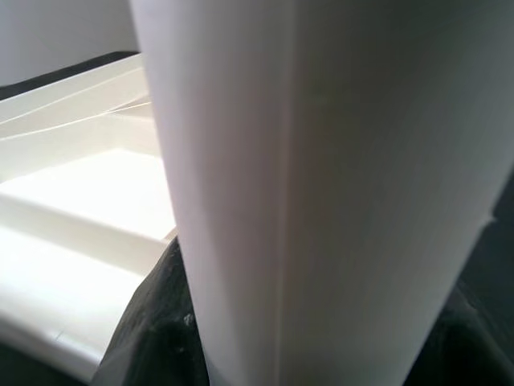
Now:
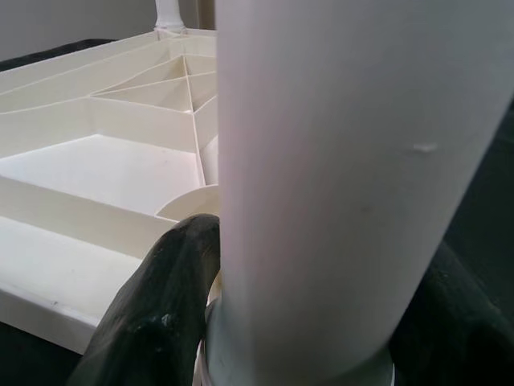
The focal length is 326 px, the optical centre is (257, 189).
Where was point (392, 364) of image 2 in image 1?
out of view
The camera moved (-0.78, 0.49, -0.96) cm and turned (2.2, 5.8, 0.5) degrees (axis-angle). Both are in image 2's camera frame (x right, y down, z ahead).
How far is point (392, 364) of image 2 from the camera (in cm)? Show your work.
Same point in image 1: out of view, so can't triangulate
Depth ≈ 6.6 cm
